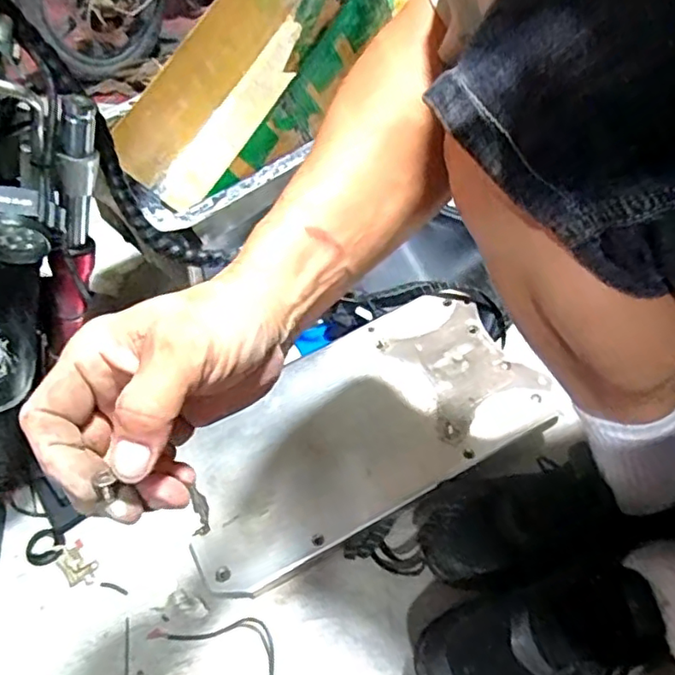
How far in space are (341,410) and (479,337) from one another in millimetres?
195

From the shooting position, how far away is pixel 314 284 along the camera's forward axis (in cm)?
34.0

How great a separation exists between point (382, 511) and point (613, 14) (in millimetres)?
492

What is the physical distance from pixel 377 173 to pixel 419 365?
397 millimetres

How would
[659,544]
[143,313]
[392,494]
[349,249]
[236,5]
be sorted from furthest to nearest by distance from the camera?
1. [236,5]
2. [392,494]
3. [659,544]
4. [349,249]
5. [143,313]

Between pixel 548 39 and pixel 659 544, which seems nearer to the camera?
pixel 548 39

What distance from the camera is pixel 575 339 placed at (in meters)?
0.37

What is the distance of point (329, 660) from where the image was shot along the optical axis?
541 mm

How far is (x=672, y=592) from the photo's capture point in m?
0.43

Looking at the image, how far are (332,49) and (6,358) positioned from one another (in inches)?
17.41

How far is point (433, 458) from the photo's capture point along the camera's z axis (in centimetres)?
64.3

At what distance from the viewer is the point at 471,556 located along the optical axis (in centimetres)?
57.1

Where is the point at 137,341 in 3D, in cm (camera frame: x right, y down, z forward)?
(-9.6, 0.2, 28.9)

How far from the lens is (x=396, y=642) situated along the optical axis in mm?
553

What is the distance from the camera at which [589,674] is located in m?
0.47

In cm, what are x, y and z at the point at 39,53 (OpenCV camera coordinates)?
(-24.9, -23.7, 51.1)

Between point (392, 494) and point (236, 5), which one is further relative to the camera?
point (236, 5)

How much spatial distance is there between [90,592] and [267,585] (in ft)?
0.60

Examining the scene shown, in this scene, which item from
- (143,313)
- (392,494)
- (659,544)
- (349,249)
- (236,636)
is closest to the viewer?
(143,313)

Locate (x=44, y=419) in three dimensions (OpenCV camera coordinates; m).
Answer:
(-0.135, 0.038, 0.274)

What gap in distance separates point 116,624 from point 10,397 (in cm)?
24.3

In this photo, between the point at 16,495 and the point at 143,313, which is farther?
the point at 16,495

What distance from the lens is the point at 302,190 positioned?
34.6 cm
